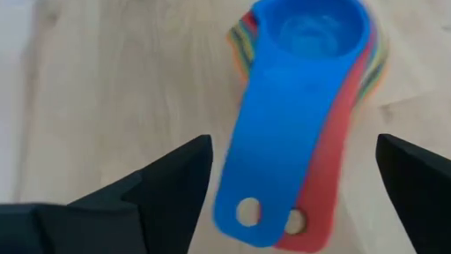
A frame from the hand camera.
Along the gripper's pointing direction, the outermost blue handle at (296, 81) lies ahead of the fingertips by 0.023 m.
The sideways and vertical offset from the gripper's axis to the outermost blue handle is 0.003 m right and 0.018 m up.
